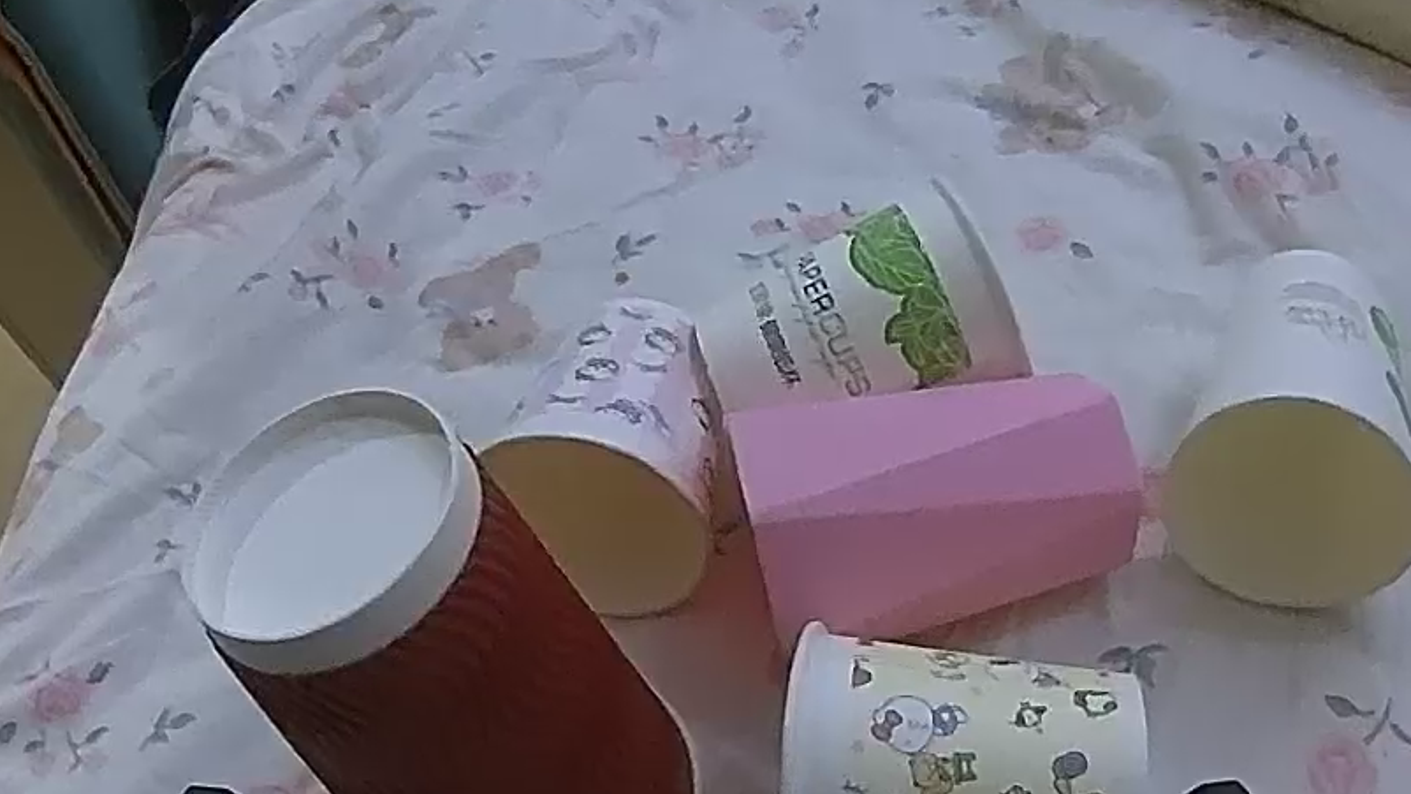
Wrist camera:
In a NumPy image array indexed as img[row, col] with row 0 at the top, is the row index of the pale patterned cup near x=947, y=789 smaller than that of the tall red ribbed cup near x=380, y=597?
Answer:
No.
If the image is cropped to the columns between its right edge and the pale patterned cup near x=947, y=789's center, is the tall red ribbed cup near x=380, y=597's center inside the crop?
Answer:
No.
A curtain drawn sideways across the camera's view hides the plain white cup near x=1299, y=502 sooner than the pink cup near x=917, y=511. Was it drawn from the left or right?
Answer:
Right.
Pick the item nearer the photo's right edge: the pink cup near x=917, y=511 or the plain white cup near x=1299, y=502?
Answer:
The plain white cup.
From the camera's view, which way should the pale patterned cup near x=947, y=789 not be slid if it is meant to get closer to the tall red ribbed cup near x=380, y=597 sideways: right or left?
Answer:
Right.
